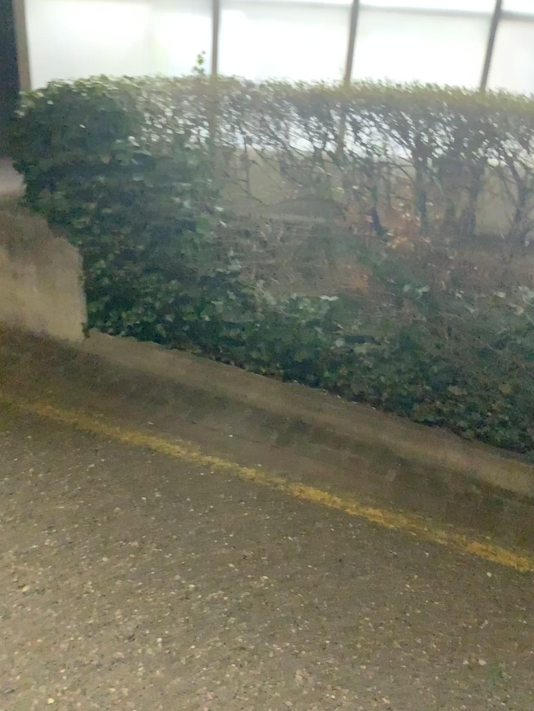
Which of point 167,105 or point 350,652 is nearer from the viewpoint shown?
point 350,652

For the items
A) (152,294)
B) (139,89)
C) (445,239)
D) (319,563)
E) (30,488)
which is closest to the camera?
(319,563)

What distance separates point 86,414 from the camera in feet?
8.98

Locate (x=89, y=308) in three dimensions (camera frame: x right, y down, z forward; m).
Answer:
(-1.01, -0.23, 3.39)

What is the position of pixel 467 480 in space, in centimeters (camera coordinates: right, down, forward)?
(87, 58, 256)

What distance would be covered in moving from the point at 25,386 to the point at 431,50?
276cm

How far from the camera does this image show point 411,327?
2713 millimetres

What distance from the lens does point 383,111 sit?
2.31m

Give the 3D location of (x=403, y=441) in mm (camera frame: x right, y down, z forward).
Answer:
(635, 434, 2732)

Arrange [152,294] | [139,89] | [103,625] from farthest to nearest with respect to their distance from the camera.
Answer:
[152,294]
[139,89]
[103,625]

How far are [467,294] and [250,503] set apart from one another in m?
1.32

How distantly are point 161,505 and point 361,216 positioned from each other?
1.49 meters

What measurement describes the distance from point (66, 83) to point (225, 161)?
986 mm

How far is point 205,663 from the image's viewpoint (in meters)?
1.63

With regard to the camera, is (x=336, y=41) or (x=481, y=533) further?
(x=336, y=41)

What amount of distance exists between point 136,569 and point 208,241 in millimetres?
1620

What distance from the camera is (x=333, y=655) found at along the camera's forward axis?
1701mm

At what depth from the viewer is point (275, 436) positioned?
8.98ft

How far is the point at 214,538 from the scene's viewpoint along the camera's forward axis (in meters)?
2.08

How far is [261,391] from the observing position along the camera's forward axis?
3.02 meters

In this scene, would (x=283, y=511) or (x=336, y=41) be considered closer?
(x=283, y=511)

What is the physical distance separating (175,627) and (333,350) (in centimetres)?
153

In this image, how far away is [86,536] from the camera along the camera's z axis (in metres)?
2.02
